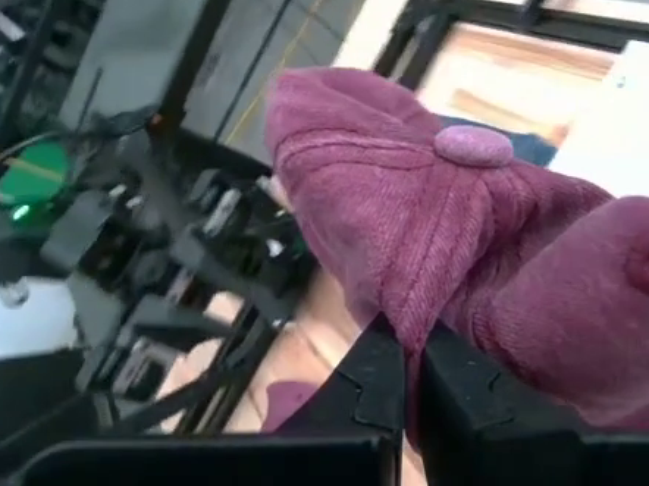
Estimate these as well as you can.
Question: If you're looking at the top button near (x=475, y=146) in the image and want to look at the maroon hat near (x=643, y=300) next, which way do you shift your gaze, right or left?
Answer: right

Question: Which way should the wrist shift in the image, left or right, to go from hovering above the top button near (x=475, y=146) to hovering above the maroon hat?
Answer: right

